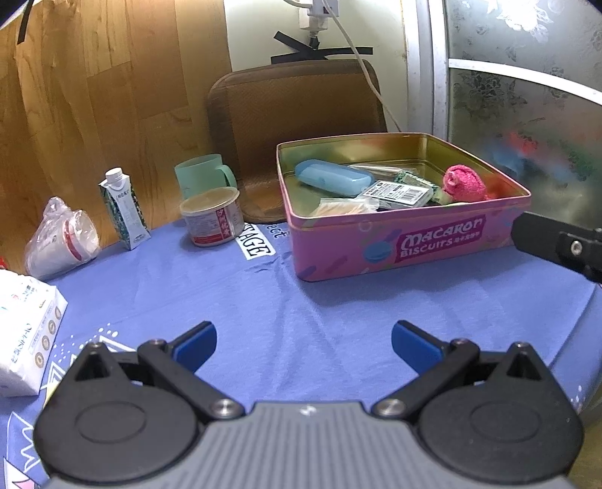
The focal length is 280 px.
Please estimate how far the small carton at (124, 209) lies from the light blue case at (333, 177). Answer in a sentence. The Euclidean distance from the small carton at (124, 209) to the light blue case at (333, 177) measures 32.7 cm.
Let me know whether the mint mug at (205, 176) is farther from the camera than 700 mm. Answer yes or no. No
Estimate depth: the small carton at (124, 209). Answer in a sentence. The estimated depth of the small carton at (124, 209) from the camera is 36.0 cm.
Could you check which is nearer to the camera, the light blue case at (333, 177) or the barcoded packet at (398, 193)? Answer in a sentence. Comparing the light blue case at (333, 177) with the barcoded packet at (398, 193), the nearer to the camera is the barcoded packet.
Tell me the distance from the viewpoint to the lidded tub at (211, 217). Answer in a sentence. The lidded tub at (211, 217) appears at a camera distance of 33.6 cm.
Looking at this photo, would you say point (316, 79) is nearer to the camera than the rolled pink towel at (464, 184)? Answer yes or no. No
